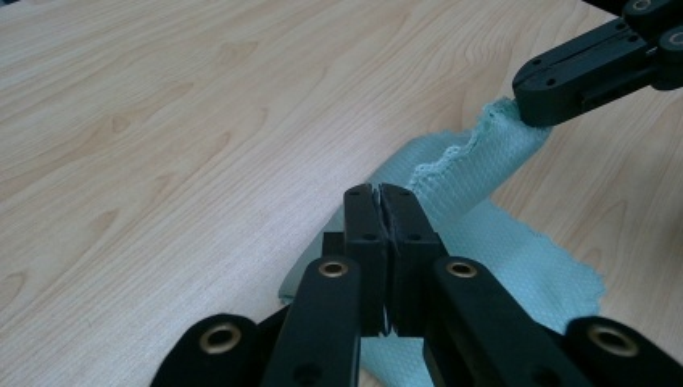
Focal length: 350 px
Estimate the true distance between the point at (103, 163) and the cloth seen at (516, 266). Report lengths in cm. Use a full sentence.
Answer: From the point at (103, 163) to the cloth seen at (516, 266) it is 25.8 cm.
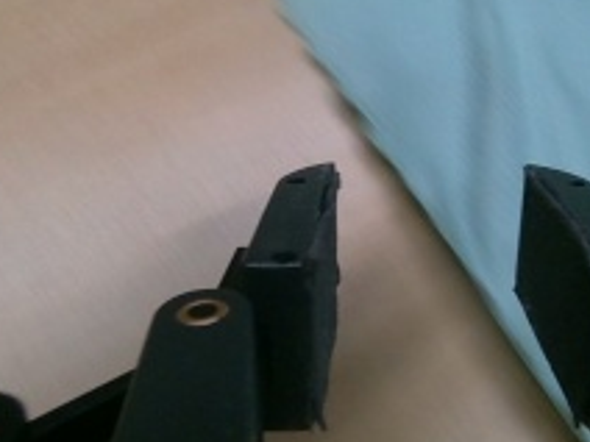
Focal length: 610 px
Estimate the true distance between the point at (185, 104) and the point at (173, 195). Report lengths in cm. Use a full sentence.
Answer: From the point at (185, 104) to the point at (173, 195) it is 2.2 cm.
